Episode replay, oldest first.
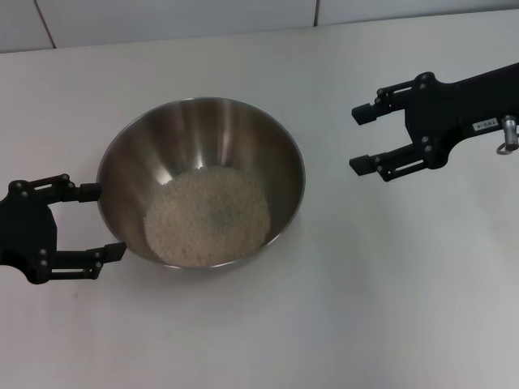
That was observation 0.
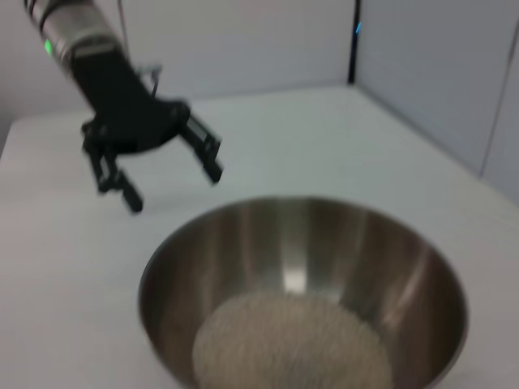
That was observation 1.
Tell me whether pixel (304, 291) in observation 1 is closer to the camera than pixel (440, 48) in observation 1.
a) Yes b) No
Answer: a
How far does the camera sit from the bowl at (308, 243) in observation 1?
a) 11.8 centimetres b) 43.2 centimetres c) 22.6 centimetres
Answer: b
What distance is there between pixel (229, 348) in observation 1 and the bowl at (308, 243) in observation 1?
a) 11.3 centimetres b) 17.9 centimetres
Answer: a
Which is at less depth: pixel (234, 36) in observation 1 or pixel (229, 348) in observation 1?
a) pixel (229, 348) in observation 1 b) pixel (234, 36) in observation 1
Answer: a
